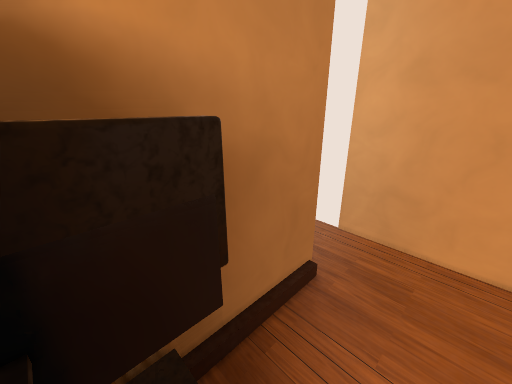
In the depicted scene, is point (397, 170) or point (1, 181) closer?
point (1, 181)

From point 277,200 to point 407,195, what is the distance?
1548mm

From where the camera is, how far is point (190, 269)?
2.177 feet

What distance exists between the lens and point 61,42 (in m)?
0.662

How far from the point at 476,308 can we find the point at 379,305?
28.63 inches

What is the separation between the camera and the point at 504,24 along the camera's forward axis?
1.606 metres

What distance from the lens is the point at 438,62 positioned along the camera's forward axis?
6.219 ft

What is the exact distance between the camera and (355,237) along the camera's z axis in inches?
107.76

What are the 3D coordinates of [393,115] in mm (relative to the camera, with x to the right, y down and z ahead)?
(1328, -739, 2214)

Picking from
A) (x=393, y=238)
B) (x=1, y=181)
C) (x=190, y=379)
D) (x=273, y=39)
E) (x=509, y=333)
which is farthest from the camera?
(x=393, y=238)

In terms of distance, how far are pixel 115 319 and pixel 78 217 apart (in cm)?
27.2

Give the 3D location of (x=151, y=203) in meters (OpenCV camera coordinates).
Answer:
(-0.245, 0.027, 0.537)

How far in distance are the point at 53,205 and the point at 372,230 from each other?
2.832m

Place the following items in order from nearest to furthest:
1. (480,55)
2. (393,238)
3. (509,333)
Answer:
(509,333) < (480,55) < (393,238)

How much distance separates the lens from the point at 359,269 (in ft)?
7.191

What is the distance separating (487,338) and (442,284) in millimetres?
507

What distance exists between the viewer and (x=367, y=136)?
2429mm

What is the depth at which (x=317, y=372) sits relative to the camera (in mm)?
1337

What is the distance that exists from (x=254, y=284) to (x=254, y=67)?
1.361m

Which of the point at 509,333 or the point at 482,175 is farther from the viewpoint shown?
the point at 482,175

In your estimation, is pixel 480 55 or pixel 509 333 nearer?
pixel 509 333

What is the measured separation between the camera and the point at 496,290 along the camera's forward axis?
75.98 inches

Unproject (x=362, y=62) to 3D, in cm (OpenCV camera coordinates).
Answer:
(106.6, -129.6, 229.5)
